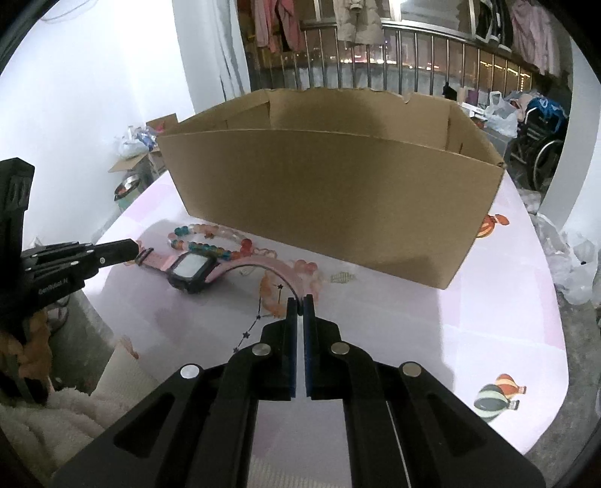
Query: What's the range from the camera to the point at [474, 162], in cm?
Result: 8.5cm
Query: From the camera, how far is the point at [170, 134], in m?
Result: 0.203m
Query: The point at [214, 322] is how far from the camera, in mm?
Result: 169mm
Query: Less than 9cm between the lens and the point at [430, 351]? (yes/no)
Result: No
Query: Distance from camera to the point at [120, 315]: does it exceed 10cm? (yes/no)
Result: Yes
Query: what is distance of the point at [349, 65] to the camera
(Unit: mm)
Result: 1654mm
